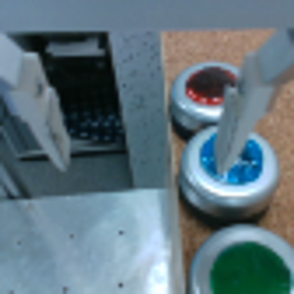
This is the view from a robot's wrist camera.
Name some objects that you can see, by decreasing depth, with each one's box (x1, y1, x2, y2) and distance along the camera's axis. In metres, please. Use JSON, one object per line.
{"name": "black keyboard", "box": [46, 35, 126, 150], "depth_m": 2.013}
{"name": "silver tin with red contents", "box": [172, 63, 238, 133], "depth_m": 0.297}
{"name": "silver tin with blue contents", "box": [178, 126, 280, 220], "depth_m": 0.241}
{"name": "silver tin with green contents", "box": [189, 224, 294, 294], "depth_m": 0.213}

